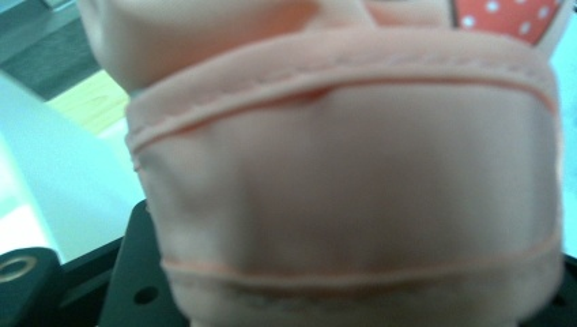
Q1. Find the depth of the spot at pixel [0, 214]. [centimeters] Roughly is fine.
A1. 27 cm.

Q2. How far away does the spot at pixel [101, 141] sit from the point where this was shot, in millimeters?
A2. 293 mm.

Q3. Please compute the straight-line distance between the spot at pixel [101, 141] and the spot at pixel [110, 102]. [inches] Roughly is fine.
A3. 3 in.

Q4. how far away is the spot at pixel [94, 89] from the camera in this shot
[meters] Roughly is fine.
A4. 0.35 m.

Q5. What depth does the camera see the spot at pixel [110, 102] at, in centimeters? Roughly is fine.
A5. 34 cm.

